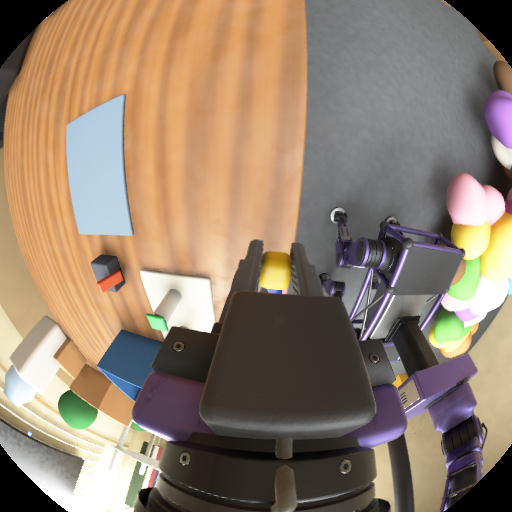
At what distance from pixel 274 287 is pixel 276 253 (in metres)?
0.03

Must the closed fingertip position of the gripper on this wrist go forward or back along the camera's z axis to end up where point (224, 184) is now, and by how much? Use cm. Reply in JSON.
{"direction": "forward", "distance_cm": 4.6}

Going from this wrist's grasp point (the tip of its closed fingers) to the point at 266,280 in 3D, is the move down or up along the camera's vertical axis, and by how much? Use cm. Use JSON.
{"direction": "down", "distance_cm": 2.4}

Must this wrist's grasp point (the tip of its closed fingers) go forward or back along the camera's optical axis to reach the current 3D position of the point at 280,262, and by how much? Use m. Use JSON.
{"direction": "back", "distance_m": 0.028}

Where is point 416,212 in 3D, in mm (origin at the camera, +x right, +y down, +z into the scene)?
(985, -267, 864)

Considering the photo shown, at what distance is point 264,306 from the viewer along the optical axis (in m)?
0.04

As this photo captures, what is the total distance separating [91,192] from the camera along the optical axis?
22.0 cm

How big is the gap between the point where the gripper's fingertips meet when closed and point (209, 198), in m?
0.11

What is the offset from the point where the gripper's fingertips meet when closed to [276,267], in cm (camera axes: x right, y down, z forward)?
(-0.3, 1.4, -2.9)

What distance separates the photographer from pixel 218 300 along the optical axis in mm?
298

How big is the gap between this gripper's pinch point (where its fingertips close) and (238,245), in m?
0.09

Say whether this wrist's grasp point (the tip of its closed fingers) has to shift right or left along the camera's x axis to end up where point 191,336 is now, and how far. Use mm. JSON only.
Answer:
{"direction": "left", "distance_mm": 41}

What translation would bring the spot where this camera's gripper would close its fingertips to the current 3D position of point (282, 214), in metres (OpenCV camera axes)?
(0.014, -0.044, 0.057)

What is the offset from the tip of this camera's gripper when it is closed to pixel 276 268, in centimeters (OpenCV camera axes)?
(-0.3, 1.5, -2.9)

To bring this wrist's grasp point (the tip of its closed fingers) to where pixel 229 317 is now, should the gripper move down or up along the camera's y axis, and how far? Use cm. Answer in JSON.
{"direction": "down", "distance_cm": 2.0}

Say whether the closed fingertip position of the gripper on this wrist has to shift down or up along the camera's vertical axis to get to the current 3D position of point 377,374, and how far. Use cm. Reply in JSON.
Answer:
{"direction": "down", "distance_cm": 4.4}

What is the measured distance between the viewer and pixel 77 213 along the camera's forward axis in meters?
0.24

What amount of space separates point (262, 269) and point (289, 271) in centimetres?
2.0

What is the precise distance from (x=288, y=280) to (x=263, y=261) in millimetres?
24

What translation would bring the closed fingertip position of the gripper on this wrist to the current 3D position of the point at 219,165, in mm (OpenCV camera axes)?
(-61, -100, 35)
